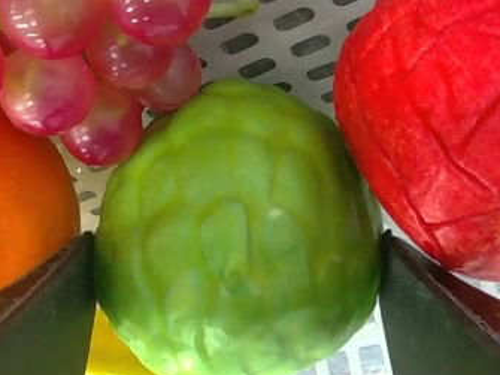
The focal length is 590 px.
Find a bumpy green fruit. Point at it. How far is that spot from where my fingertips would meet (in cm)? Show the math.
Where the fingertips would meet: at (239, 250), depth ≈ 14.9 cm
Bumpy green fruit: at (233, 233), depth ≈ 11.6 cm
Ahead = object depth - fingertip depth = 11.6 - 14.9 = -3.3 cm
Right of the fingertips ≈ -0.1 cm
Down from the fingertips ≈ -0.8 cm
Straight-line distance = √(ahead² + right² + down²) = √((-3.3)² + (-0.1)² + (-0.8)²) = 3.4 cm
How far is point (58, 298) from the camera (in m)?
0.112
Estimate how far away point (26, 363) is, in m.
0.096
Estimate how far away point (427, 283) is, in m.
0.108
